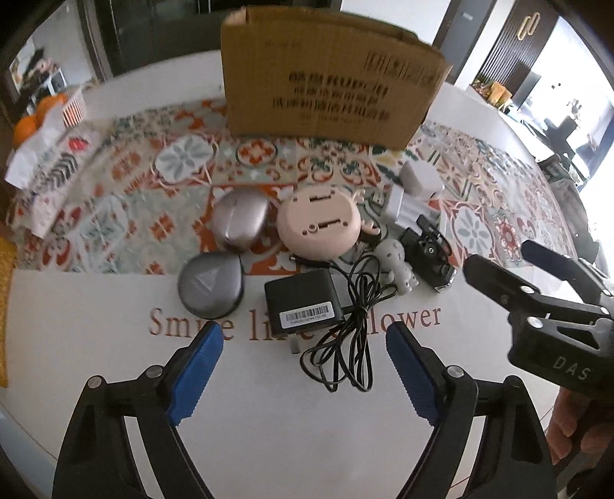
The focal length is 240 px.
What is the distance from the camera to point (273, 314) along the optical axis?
0.164 metres

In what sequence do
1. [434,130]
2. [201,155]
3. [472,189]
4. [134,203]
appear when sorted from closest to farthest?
[134,203] → [201,155] → [472,189] → [434,130]

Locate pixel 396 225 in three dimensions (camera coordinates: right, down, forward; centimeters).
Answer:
(9.4, -3.7, 22.7)

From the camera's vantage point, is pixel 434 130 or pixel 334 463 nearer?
pixel 334 463

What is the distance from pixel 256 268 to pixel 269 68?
0.633ft

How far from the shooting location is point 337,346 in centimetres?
16.7

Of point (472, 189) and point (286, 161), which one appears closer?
point (286, 161)

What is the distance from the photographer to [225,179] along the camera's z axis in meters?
0.233

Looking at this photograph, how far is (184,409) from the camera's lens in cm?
6.3

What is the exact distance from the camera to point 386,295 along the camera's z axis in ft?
0.674

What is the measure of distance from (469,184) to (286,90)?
29.2 cm

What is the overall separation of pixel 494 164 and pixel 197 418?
595 mm

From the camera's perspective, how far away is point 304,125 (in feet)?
0.796

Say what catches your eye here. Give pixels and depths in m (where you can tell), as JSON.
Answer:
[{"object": "grey round case", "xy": [211, 286], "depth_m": 0.164}, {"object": "open cardboard box", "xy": [326, 85], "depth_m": 0.189}, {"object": "coiled cable", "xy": [349, 346]}, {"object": "white spotted figurine", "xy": [397, 265], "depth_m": 0.193}, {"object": "silver case", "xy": [240, 219], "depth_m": 0.187}, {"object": "black power adapter", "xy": [303, 301], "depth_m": 0.166}]

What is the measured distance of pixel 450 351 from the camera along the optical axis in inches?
7.57

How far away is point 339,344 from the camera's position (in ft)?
0.551

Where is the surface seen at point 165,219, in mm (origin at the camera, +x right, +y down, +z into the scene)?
(-142, -42, 209)

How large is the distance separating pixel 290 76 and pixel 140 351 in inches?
11.50
